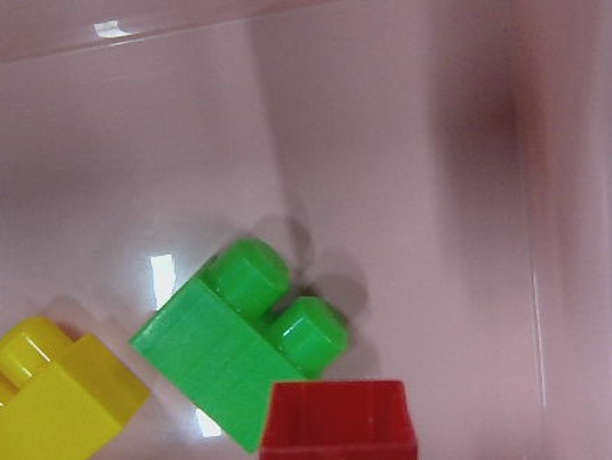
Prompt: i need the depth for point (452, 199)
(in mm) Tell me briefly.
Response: Looks like 249 millimetres.

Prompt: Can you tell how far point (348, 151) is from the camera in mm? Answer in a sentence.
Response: Point (348, 151) sits about 250 millimetres away.

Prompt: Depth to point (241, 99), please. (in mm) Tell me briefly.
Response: 251 millimetres, roughly.

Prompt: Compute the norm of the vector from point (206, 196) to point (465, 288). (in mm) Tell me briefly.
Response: Estimated: 109 millimetres.

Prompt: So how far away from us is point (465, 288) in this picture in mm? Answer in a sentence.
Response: I'd say 255 millimetres.

